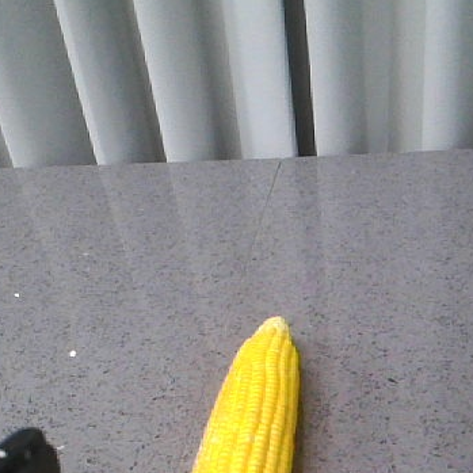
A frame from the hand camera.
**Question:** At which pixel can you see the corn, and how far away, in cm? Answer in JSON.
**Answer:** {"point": [243, 450], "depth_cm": 33.5}

